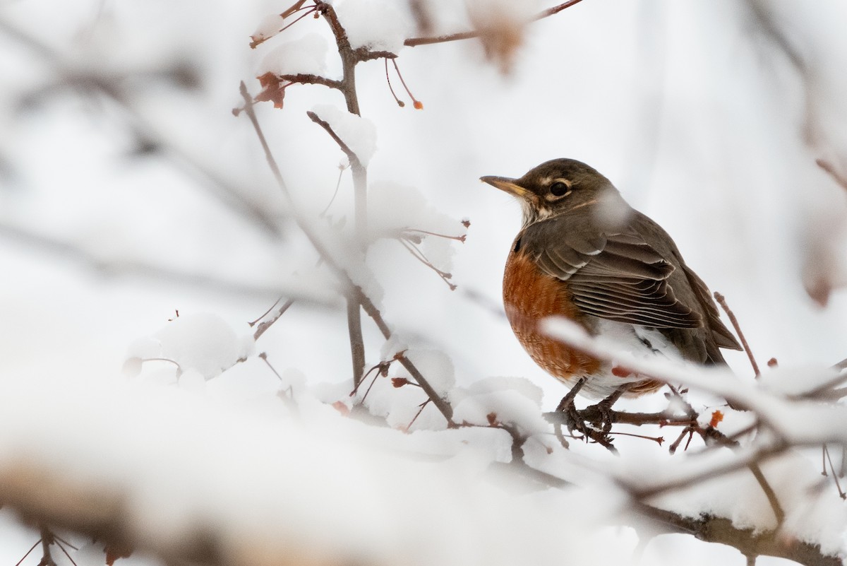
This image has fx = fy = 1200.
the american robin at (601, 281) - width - 89 millimetres
